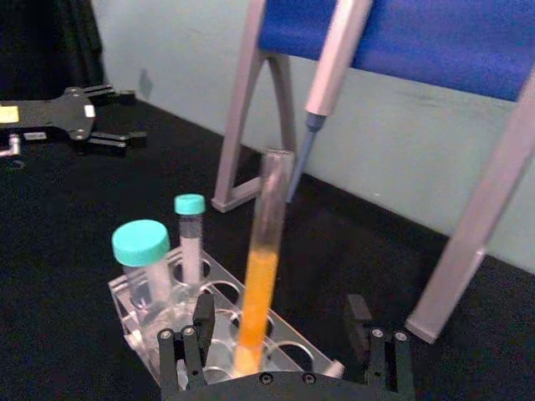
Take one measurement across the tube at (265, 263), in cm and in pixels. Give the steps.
Real size ~ 2.0 cm
Opposite edges: (246, 260), (277, 265)
Size in pixels = sqrt((277 - 246)**2 + (265 - 260)**2) = 31 px
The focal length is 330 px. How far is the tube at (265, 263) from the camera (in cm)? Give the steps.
Depth = focal length * real size / size in pixels = 330 * 2.0 / 31 = 21.3 cm
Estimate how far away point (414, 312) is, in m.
0.302
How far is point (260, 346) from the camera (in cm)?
21.6
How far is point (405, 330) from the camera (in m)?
0.303
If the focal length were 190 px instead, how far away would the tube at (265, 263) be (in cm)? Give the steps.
Depth = focal length * real size / size in pixels = 190 * 2.0 / 31 = 12.3 cm
